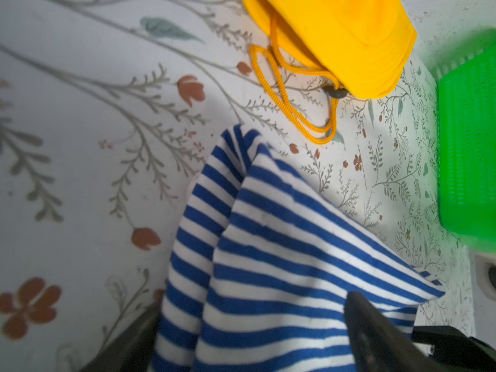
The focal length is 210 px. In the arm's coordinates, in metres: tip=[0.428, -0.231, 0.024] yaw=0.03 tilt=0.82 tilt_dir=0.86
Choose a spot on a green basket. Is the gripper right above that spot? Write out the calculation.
Green basket: at (486, 194)
Where the gripper would land: (243, 286)
Error right in the image ≈ 0.382 m
Error up in the image ≈ 0.057 m
Image right, in the arm's axes = (cos(yaw), sin(yaw)) = (cos(0.03), sin(0.03)) = (1.000, 0.030)
Image up, in the arm's axes = (-sin(yaw), cos(yaw)) = (-0.030, 1.000)
Move = error right × image right + error up × image up = 0.382 × (1.000, 0.030) + 0.057 × (-0.030, 1.000) = (0.380, 0.068) m
Target = tip + move = (0.428, -0.231) + (0.380, 0.068) = (0.808, -0.163) m
Distance to move = √(0.380² + 0.068²) = 0.386 m
Lined up (within 0.02 m)? 0.386 ≥ 0.02, so no
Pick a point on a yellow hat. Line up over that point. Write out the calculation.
Yellow hat: at (352, 37)
Where the gripper would land: (243, 286)
Error right in the image ≈ 0.091 m
Error up in the image ≈ 0.169 m
Image right, in the arm's axes = (cos(yaw), sin(yaw)) = (cos(0.03), sin(0.03)) = (1.000, 0.030)
Image up, in the arm's axes = (-sin(yaw), cos(yaw)) = (-0.030, 1.000)
Move = error right × image right + error up × image up = 0.091 × (1.000, 0.030) + 0.169 × (-0.030, 1.000) = (0.086, 0.172) m
Target = tip + move = (0.428, -0.231) + (0.086, 0.172) = (0.514, -0.059) m
Distance to move = √(0.086² + 0.172²) = 0.192 m
Lined up before the move (within 0.02 m)? 0.192 ≥ 0.02, so no
